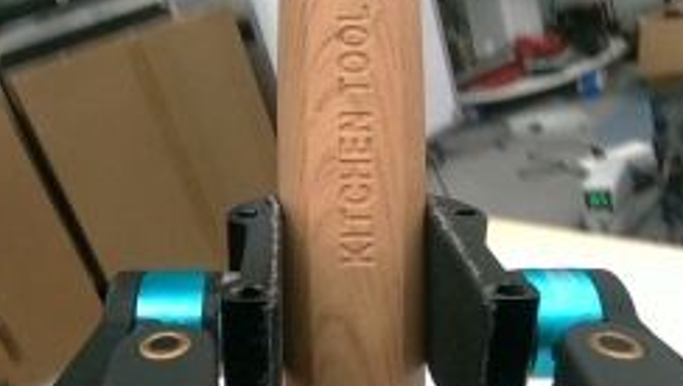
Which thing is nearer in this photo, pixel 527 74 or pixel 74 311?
pixel 74 311

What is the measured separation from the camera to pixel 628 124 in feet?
8.006

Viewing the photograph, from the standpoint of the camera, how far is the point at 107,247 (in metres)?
1.971

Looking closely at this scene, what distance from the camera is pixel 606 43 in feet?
10.213

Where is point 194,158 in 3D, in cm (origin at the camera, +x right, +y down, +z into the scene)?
(-52.0, -12.2, 211.9)

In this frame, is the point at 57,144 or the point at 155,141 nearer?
the point at 57,144

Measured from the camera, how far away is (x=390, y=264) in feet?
0.271

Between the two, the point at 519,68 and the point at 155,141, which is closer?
the point at 155,141

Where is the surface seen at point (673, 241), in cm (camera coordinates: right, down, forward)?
(86.0, 13.1, 165.7)

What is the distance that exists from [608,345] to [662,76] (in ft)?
9.256

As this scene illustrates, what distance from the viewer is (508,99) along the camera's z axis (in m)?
3.127

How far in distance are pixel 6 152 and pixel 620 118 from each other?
2.243 meters

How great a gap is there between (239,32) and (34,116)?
75.8 centimetres

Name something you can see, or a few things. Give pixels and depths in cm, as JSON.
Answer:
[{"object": "handle", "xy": [354, 172], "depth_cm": 8.3}]

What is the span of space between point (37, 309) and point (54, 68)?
0.756 metres

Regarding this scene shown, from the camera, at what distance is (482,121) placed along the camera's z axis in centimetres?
302.3

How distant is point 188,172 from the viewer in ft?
6.923

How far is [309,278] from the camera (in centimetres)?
8.3
